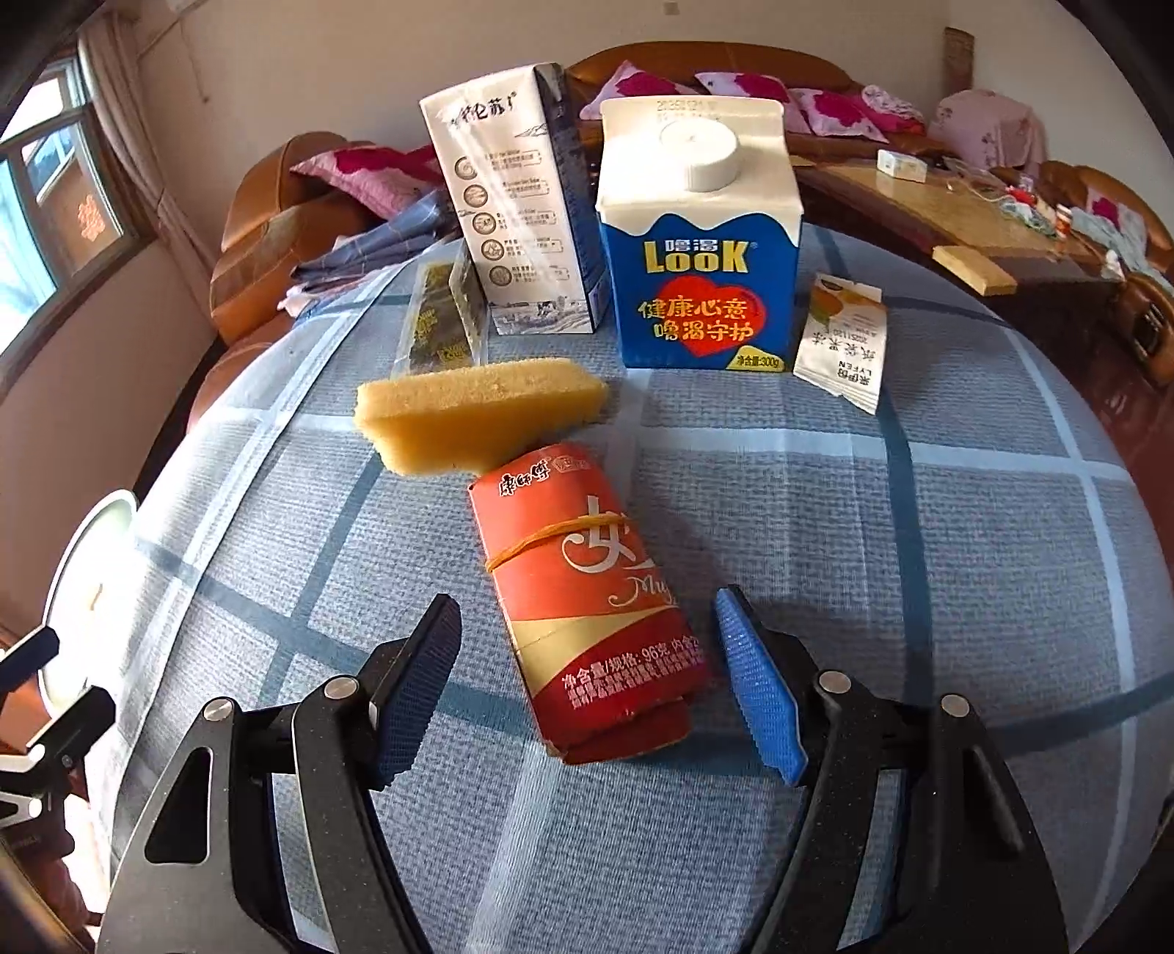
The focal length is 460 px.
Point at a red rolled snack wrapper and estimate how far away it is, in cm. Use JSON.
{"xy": [595, 595], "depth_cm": 10.8}
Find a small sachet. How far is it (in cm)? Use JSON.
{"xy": [844, 346], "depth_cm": 15.5}
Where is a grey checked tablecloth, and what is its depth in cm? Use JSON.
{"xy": [918, 529], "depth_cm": 11.9}
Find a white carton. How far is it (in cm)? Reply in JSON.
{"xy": [514, 199], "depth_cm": 16.2}
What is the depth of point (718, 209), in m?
0.128
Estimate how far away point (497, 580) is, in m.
0.118
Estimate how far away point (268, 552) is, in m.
0.164
